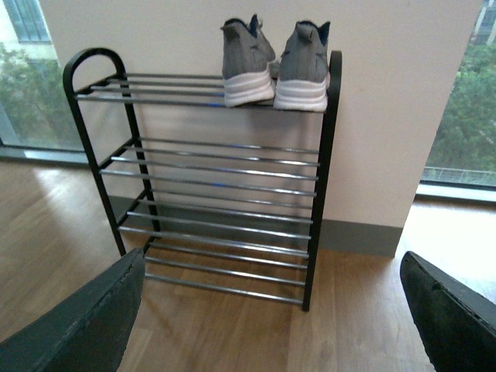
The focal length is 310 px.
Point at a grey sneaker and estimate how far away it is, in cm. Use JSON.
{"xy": [304, 80], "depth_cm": 44.8}
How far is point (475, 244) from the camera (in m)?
0.896
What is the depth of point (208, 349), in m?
0.640
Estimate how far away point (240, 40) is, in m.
0.435
